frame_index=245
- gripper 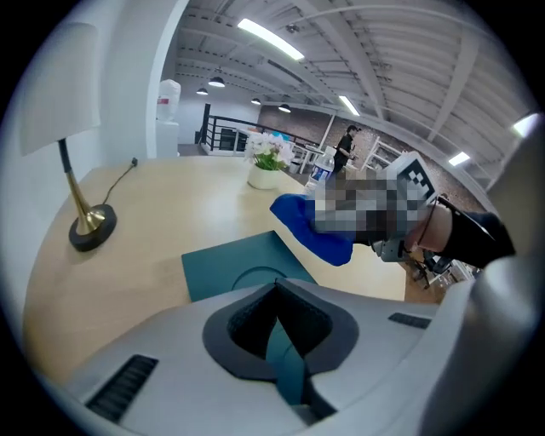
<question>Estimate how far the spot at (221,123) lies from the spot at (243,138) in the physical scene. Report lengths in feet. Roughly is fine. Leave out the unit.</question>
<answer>5</answer>
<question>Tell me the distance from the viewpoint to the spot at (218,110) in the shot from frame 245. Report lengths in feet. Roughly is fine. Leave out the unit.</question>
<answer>14</answer>
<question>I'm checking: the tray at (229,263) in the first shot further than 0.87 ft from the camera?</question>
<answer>Nope.</answer>
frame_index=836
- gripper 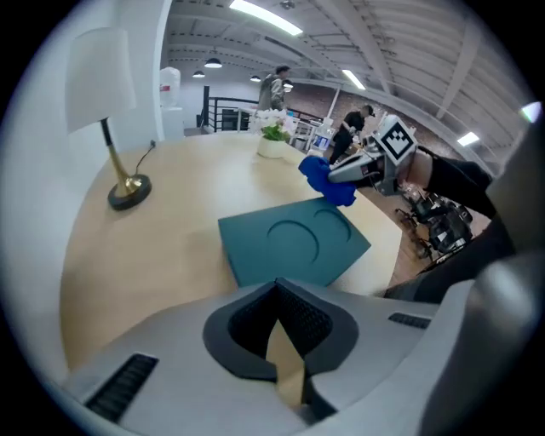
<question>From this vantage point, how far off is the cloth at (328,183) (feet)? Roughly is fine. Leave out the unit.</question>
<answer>1</answer>
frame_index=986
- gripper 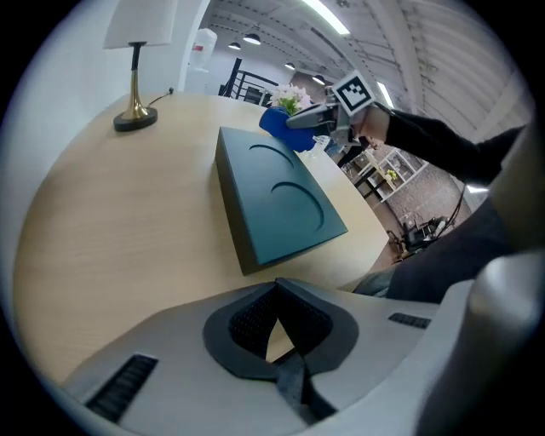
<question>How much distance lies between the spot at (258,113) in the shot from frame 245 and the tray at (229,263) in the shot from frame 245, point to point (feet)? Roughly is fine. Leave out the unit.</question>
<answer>25</answer>
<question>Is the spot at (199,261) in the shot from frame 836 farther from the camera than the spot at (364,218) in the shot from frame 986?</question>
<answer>Nope.</answer>
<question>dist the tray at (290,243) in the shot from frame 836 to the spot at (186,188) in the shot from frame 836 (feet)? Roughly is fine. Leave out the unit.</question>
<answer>1</answer>
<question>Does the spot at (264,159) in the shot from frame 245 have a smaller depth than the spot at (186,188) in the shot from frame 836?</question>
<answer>Nope.</answer>
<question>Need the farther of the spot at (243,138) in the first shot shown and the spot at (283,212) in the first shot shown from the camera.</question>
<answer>spot at (243,138) in the first shot shown</answer>
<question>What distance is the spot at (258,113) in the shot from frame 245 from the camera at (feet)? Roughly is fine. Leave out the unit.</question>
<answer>18</answer>
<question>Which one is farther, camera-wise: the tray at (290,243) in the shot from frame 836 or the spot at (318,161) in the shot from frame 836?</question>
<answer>spot at (318,161) in the shot from frame 836</answer>
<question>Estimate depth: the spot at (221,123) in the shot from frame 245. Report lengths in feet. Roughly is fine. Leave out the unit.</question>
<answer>12</answer>
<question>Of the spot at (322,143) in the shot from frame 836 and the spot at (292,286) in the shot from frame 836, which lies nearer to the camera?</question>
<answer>spot at (292,286) in the shot from frame 836</answer>
